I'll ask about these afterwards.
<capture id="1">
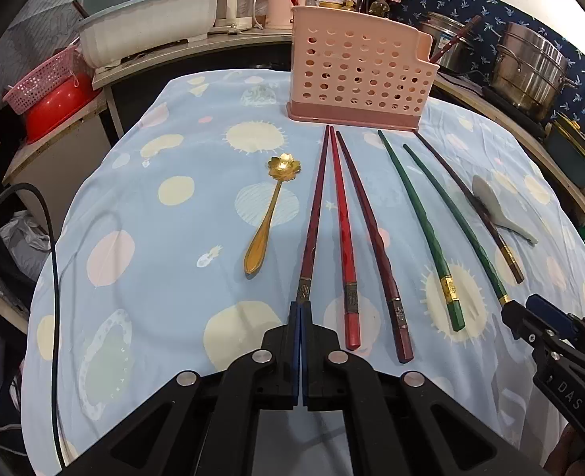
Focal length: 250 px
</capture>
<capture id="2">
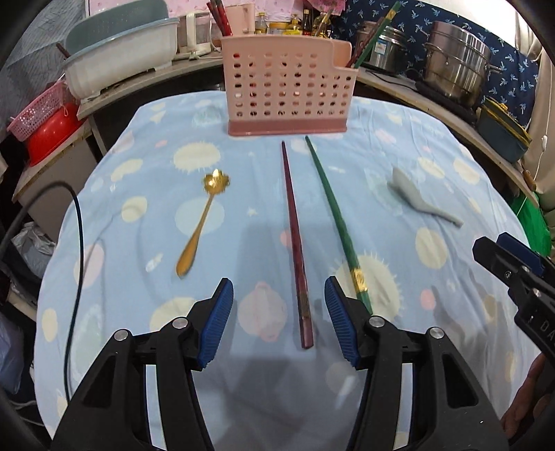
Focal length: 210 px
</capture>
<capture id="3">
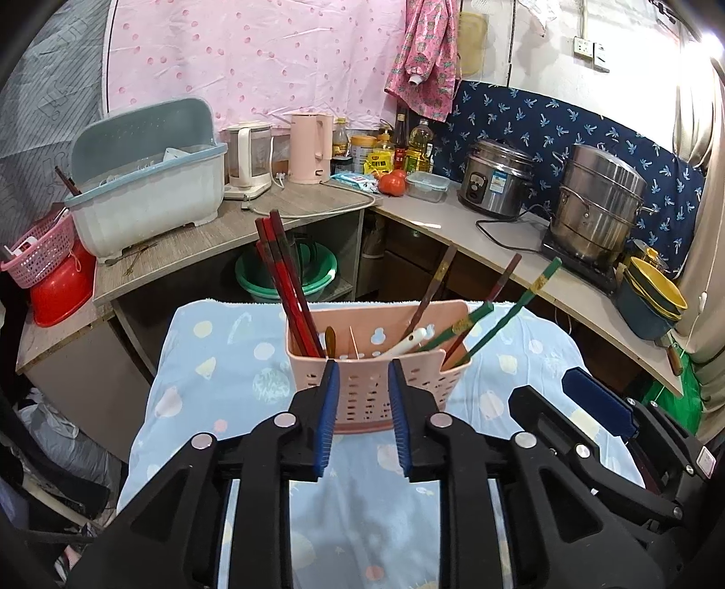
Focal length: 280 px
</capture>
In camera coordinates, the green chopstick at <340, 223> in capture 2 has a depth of 19cm.
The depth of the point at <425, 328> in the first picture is 13cm.
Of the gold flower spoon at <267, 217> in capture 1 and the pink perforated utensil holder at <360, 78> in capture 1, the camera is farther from the pink perforated utensil holder.
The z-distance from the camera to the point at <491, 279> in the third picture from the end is 15cm.
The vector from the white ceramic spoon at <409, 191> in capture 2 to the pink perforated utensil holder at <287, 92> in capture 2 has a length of 19cm.
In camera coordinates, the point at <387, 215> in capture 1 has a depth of 18cm.
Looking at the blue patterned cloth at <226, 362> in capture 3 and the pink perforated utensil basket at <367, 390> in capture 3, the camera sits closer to the pink perforated utensil basket.
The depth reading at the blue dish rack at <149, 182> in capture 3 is 40cm.
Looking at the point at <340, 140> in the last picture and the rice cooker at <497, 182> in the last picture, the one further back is the point at <340, 140> in the last picture.
